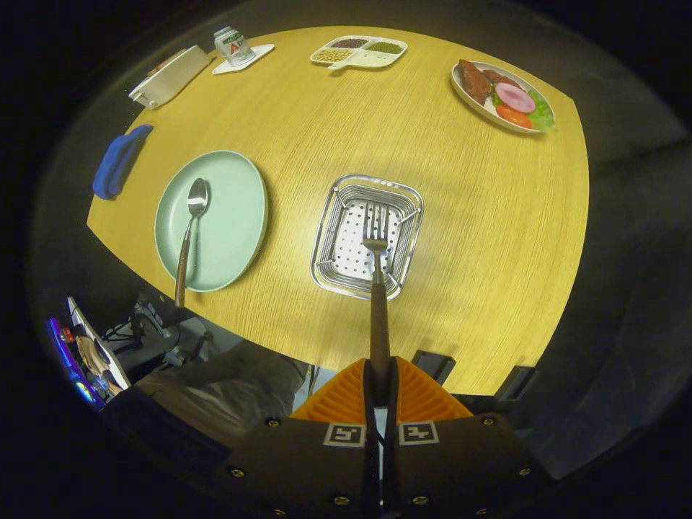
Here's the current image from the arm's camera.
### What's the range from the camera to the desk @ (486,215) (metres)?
0.264 metres

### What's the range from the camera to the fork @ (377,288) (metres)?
0.184 metres

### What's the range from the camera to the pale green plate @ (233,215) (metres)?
0.299 metres

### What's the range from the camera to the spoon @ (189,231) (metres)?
0.291 metres

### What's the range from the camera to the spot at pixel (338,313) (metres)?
0.292 metres

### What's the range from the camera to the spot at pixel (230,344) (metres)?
1.153 metres

